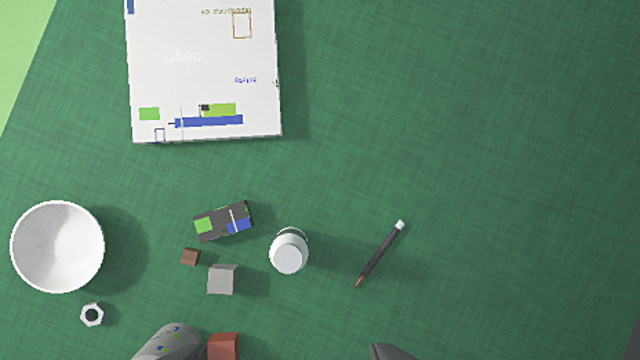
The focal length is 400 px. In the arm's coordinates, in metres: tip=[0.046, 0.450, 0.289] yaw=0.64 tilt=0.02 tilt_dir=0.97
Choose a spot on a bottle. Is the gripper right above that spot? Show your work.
Bottle: pixel (288, 250)
Spot straight below the gripper: (299, 238)
Error right in the picture ~ -0.010 m
Error up in the picture ~ -0.007 m
Picture right, in the arm's axes = (cos(yaw), sin(yaw)) = (cos(0.64), sin(0.64)) = (0.802, 0.597)
Picture up, in the arm's axes = (-sin(yaw), cos(yaw)) = (-0.597, 0.802)
Move = error right * picture right + error up * picture up = -0.010 * (0.802, 0.597) + (-0.007) * (-0.597, 0.802) = (-0.004, -0.012) m
New position = tip + move = (0.046, 0.450) + (-0.004, -0.012) = (0.042, 0.438) m
Distance to move = sqrt((-0.004)**2 + (-0.012)**2) = 0.013 m
Lined up (within 0.02 m)? 0.013 < 0.02, so yes
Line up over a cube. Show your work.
Cube: pixel (222, 279)
Spot straight below the gripper: (299, 238)
Error right in the picture ~ -0.092 m
Error up in the picture ~ -0.054 m
Picture right, in the arm's axes = (cos(yaw), sin(yaw)) = (cos(0.64), sin(0.64)) = (0.802, 0.597)
Picture up, in the arm's axes = (-sin(yaw), cos(yaw)) = (-0.597, 0.802)
Move = error right * picture right + error up * picture up = -0.092 * (0.802, 0.597) + (-0.054) * (-0.597, 0.802) = (-0.042, -0.098) m
New position = tip + move = (0.046, 0.450) + (-0.042, -0.098) = (0.004, 0.352) m
Distance to move = sqrt((-0.042)**2 + (-0.098)**2) = 0.107 m
Lined up before moving (within 0.02 m)? 0.107 >= 0.02, so no
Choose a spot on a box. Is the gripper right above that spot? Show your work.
Box: pixel (224, 221)
Spot straight below the gripper: (299, 238)
Error right in the picture ~ -0.091 m
Error up in the picture ~ 0.015 m
Picture right, in the arm's axes = (cos(yaw), sin(yaw)) = (cos(0.64), sin(0.64)) = (0.802, 0.597)
Picture up, in the arm's axes = (-sin(yaw), cos(yaw)) = (-0.597, 0.802)
Move = error right * picture right + error up * picture up = -0.091 * (0.802, 0.597) + 0.015 * (-0.597, 0.802) = (-0.082, -0.042) m
New position = tip + move = (0.046, 0.450) + (-0.082, -0.042) = (-0.036, 0.408) m
Distance to move = sqrt((-0.082)**2 + (-0.042)**2) = 0.092 m
Lined up (within 0.02 m)? 0.092 >= 0.02, so no
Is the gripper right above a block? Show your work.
Block: pixel (222, 352)
Spot straight below the gripper: (299, 238)
Error right in the picture ~ -0.094 m
Error up in the picture ~ -0.142 m
Picture right, in the arm's axes = (cos(yaw), sin(yaw)) = (cos(0.64), sin(0.64)) = (0.802, 0.597)
Picture up, in the arm's axes = (-sin(yaw), cos(yaw)) = (-0.597, 0.802)
Move = error right * picture right + error up * picture up = -0.094 * (0.802, 0.597) + (-0.142) * (-0.597, 0.802) = (0.009, -0.170) m
New position = tip + move = (0.046, 0.450) + (0.009, -0.170) = (0.055, 0.280) m
Distance to move = sqrt(0.009**2 + (-0.170)**2) = 0.170 m
Lined up (within 0.02 m)? 0.170 >= 0.02, so no
